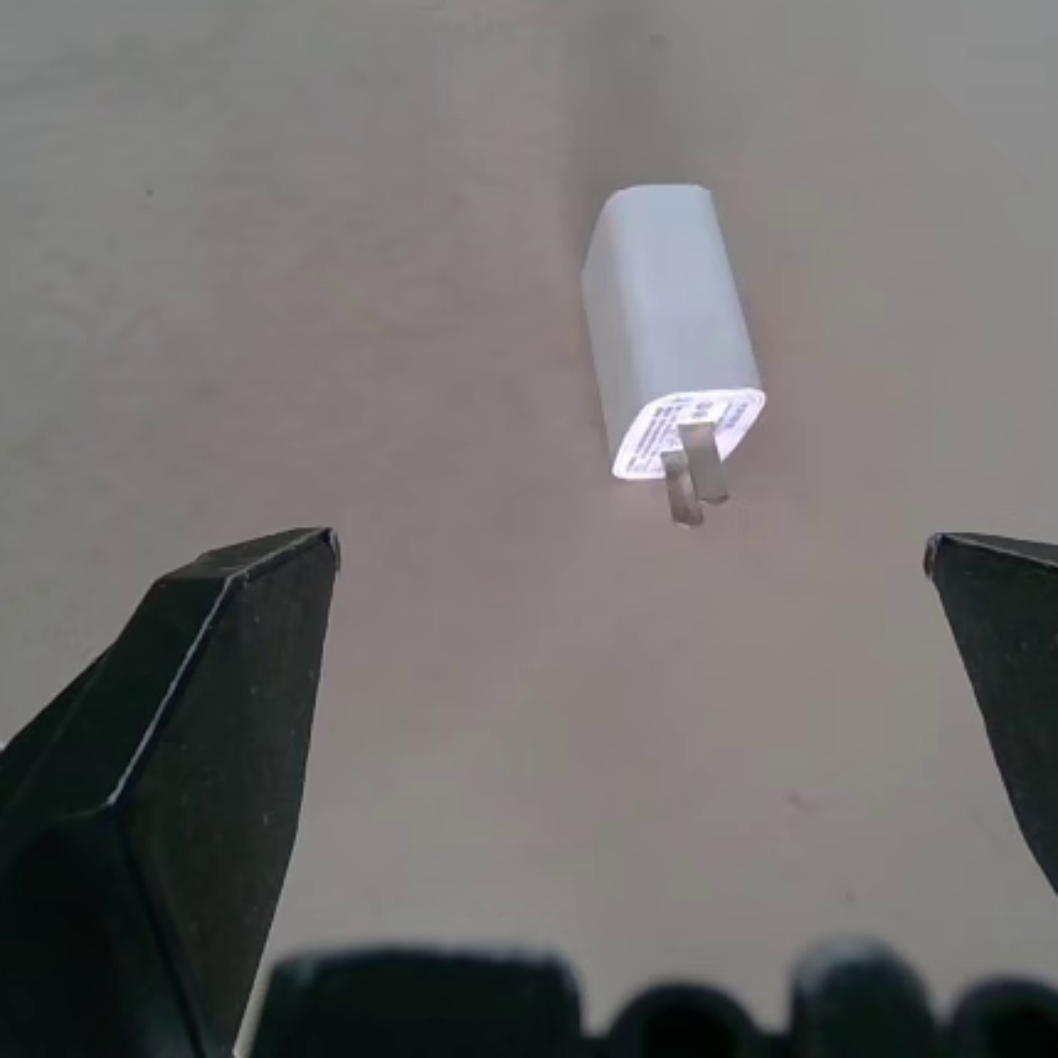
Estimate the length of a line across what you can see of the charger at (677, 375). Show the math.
True size ~ 6.9 cm
Edge pixels: (646, 186), (702, 517)
Apparent size = sqrt((702 - 646)**2 + (517 - 186)**2) = 336 px
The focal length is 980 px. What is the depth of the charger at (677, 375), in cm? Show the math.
Distance = focal length * true size / apparent size = 980 * 6.9 / 336 = 20.1 cm
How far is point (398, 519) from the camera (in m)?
0.197
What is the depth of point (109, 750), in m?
0.061
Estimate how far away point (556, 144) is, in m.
0.242
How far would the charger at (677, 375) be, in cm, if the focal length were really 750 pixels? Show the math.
Distance = focal length * true size / apparent size = 750 * 6.9 / 336 = 15.4 cm
